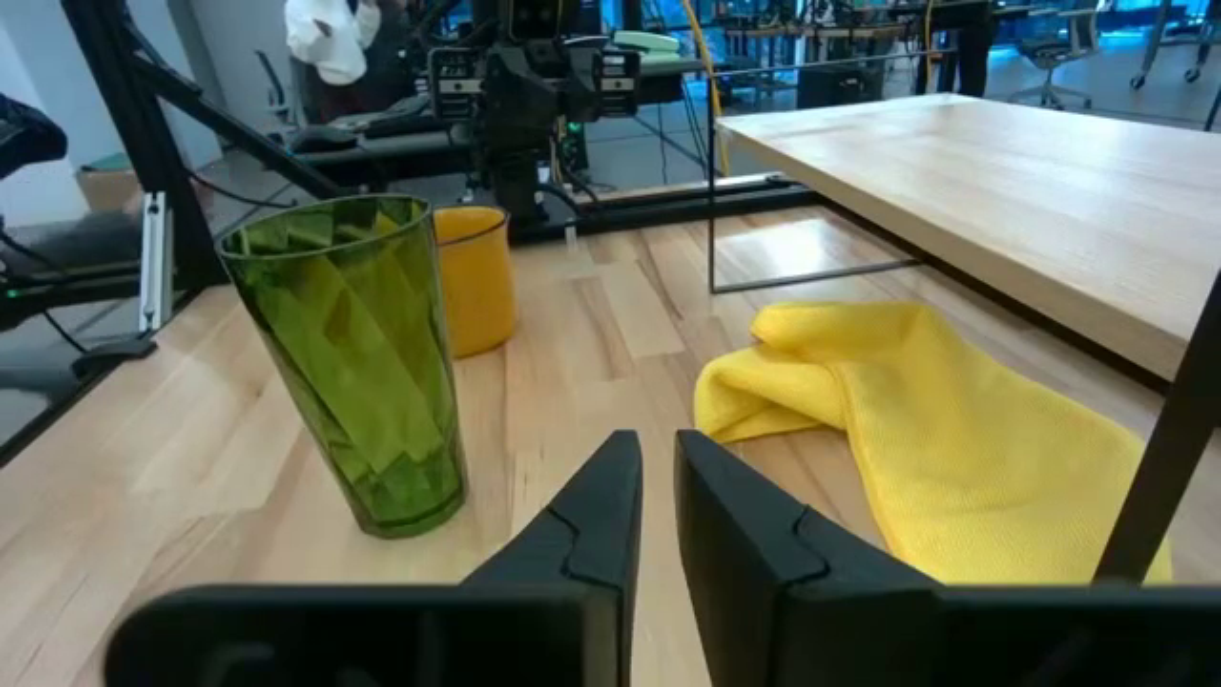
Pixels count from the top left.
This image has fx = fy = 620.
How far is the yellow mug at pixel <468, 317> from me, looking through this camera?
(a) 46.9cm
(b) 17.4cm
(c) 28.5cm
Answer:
a
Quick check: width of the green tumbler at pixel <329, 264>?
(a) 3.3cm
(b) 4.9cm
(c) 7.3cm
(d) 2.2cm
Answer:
c
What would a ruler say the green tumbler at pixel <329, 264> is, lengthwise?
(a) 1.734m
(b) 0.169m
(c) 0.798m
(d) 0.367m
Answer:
b
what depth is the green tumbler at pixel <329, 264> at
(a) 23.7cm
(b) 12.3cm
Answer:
a
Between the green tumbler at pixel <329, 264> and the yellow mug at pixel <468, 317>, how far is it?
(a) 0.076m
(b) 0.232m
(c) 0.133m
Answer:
b
